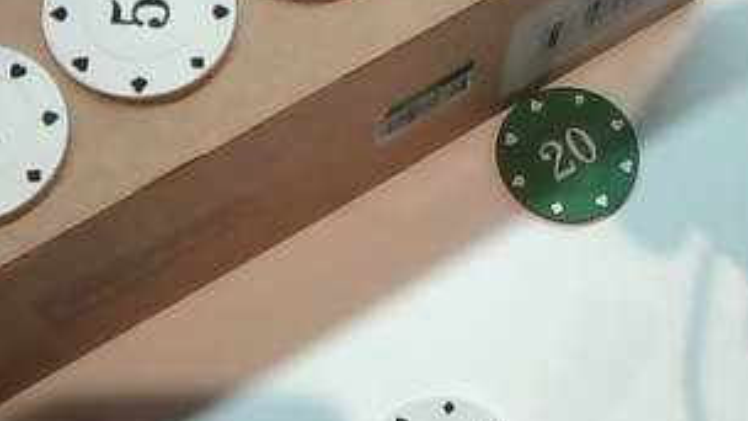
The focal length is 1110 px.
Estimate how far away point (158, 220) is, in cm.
23.6
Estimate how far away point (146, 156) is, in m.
0.222
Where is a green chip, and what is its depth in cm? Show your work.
Position in the image: (564, 144)
Endpoints: (499, 143), (635, 166)
Apparent size = √((635 - 499)² + (166 - 143)²) = 138 px
True size ≈ 3.7 cm
Depth = focal length · true size / apparent size = 1110 · 3.7 / 138 = 29.8 cm
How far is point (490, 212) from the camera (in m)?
0.295
